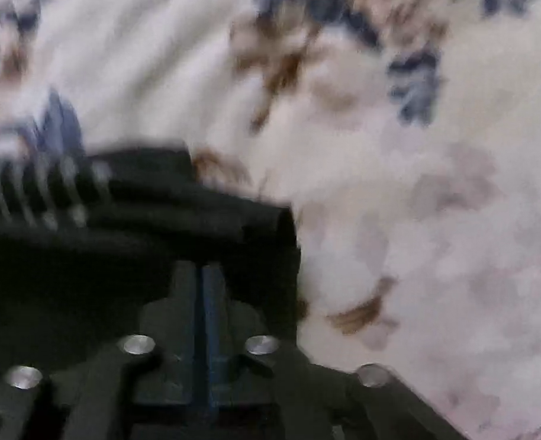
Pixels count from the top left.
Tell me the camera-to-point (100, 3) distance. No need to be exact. 0.20 metres.
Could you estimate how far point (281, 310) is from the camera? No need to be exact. 0.16 metres.
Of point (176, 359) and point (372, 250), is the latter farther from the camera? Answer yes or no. Yes.
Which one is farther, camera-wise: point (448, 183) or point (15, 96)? Point (15, 96).
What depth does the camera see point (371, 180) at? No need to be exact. 0.17 metres.
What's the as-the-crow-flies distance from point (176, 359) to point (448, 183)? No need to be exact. 0.15 metres.
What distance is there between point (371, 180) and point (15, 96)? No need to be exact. 0.25 metres.
